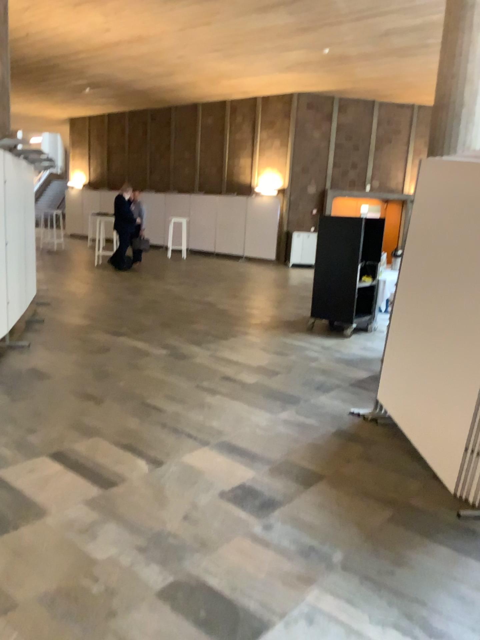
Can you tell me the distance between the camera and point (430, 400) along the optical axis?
3260 mm

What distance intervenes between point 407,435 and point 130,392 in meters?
2.16

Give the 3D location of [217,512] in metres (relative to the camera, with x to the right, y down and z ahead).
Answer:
(-0.12, 0.99, 2.69)

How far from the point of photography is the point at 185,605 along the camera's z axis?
2.04 metres

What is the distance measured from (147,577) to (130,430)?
1502mm

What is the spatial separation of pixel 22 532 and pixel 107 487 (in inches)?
20.7

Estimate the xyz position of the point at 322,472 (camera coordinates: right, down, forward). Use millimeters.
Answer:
(488, 925, 3178)

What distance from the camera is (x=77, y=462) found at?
311 centimetres

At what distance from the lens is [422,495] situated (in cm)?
298

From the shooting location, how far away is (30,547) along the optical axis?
7.62ft

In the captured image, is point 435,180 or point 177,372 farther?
point 177,372

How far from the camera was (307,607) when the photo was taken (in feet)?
6.78

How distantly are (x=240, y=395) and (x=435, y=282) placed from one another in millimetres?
1852

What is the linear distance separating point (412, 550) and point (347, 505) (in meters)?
0.43

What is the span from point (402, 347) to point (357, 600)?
1.96 m

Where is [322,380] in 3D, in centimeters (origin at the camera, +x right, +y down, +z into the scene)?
(75, 57, 491)

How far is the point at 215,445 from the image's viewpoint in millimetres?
3465

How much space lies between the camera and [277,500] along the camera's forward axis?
2.84 meters

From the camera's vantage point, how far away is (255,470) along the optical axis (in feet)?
10.4
